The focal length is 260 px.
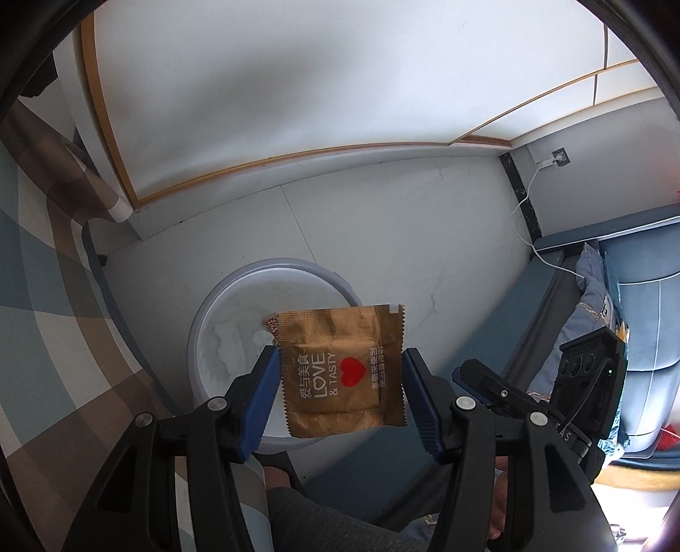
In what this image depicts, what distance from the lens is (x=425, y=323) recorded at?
0.666m

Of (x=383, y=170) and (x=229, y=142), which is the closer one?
(x=229, y=142)

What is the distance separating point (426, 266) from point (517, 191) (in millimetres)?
950

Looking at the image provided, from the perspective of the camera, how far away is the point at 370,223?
618mm

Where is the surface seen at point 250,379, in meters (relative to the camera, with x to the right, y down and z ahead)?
(-0.033, 0.034, 0.090)

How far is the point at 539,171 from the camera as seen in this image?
95.2 centimetres

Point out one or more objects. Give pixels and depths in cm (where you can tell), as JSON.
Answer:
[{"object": "blue sofa", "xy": [638, 339]}, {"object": "wall socket", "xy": [558, 157]}, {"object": "brown snack wrapper", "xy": [340, 339], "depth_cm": 11.8}, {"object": "white trash bin", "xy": [271, 263], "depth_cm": 26.6}]

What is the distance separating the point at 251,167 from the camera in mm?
369

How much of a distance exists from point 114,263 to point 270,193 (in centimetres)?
34.5

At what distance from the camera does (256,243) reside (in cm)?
48.7

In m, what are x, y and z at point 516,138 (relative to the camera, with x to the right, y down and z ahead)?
(0.889, -0.758, 0.921)

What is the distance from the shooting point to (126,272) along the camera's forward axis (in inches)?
14.07

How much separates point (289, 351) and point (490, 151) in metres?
1.245

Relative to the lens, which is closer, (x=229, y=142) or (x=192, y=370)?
(x=192, y=370)

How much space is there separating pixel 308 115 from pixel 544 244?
128.2cm

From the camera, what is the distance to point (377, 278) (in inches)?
23.95

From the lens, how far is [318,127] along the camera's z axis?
1.116 ft
